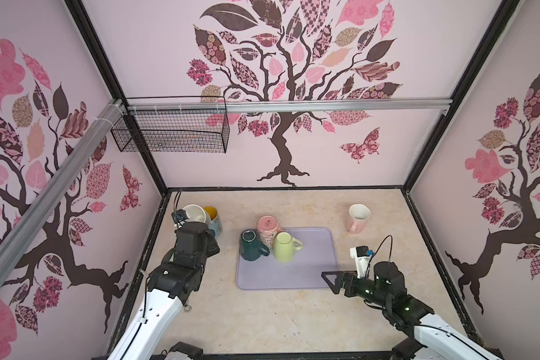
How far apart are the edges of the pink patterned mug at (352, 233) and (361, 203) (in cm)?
12.8
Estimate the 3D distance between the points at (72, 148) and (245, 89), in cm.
56.4
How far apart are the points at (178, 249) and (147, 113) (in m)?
0.635
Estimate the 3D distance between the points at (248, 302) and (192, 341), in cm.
21.2
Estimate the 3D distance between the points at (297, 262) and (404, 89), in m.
0.743
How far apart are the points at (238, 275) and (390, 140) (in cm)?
84.9
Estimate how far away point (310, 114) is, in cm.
100.7
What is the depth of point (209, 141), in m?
0.866
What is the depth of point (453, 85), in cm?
90.6
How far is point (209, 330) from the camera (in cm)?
84.9
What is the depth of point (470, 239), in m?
0.829
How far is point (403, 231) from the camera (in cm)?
108.0
